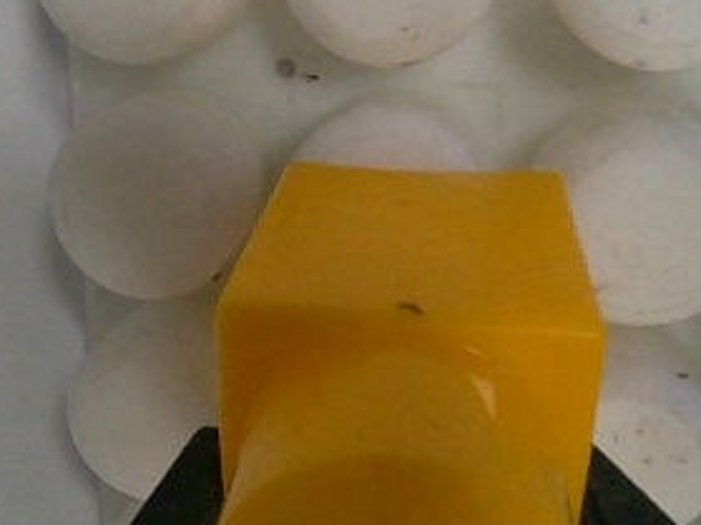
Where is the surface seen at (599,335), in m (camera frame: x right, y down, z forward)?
(0.019, 0.006, 0.080)

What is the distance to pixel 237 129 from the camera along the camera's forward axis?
0.13 metres

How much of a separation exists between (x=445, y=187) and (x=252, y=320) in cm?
4.0

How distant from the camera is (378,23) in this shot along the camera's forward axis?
11.5 centimetres

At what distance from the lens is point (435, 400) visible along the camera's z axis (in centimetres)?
7.4

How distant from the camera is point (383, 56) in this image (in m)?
0.12

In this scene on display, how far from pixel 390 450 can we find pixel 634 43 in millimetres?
65

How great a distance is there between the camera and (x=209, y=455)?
8.9 cm

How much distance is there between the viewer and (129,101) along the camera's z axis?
0.414ft

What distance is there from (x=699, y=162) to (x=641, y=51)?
15 mm

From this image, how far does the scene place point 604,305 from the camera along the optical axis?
12.3 centimetres

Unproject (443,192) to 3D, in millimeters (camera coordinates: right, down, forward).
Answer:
(10, -8, 112)

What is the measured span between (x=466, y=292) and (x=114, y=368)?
0.225 ft

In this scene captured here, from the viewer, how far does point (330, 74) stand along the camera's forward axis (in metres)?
0.13

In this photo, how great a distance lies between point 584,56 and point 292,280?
62 millimetres

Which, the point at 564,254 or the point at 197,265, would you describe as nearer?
the point at 564,254

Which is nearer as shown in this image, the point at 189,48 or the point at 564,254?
the point at 564,254

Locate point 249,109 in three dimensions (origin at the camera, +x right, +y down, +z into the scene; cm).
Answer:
(-1.4, -2.0, 13.3)

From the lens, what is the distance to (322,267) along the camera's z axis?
0.09 m

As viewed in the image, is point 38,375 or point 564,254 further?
point 38,375

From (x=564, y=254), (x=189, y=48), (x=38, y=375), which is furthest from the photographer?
(x=38, y=375)

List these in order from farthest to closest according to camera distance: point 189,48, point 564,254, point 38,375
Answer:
point 38,375 > point 189,48 > point 564,254

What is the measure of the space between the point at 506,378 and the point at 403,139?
0.05 meters
